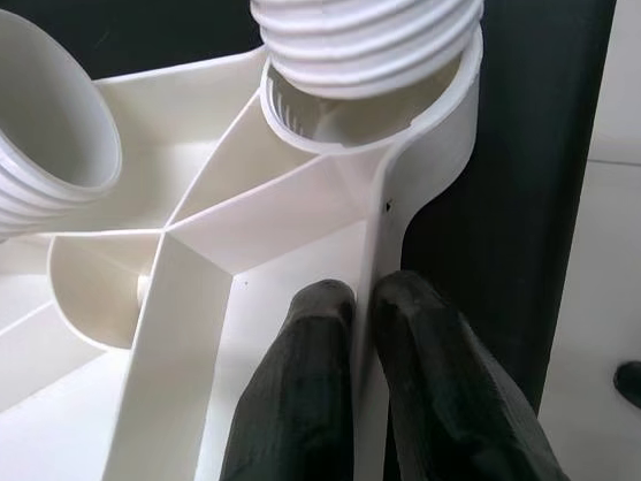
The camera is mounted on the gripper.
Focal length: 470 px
Next, the distance between point (69, 123) and point (253, 251). In cm, please. 7 cm.
Please determine whether point (190, 422) is closer to the camera than point (364, 310). Return a boolean. False
Tell me the distance from the camera to point (222, 407). In cm, please. 13 cm.
Length of the straight line joining point (117, 253) and point (364, 310) in cm? 9 cm.
Estimate how far point (222, 407) lies from point (190, 422) in the physical scene. In cm, please. 1 cm.
Guess how far point (69, 123) is from the lens. In cm, please. 15 cm.
What's the depth to point (117, 253) in cm? 15 cm.
Let me know the depth of point (253, 251). In cm, please. 15 cm.
